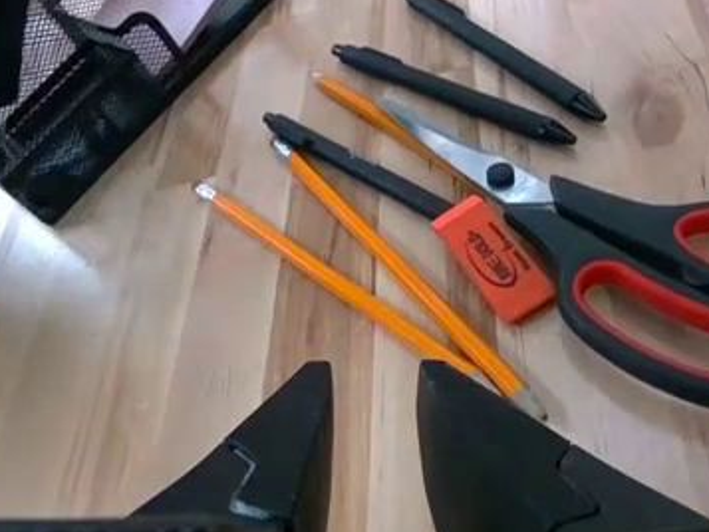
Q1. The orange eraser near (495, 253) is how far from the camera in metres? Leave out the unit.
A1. 0.227

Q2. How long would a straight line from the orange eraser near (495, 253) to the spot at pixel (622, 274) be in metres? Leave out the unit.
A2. 0.044

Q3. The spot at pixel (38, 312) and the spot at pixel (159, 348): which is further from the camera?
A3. spot at pixel (38, 312)

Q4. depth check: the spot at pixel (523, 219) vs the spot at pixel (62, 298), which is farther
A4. spot at pixel (62, 298)

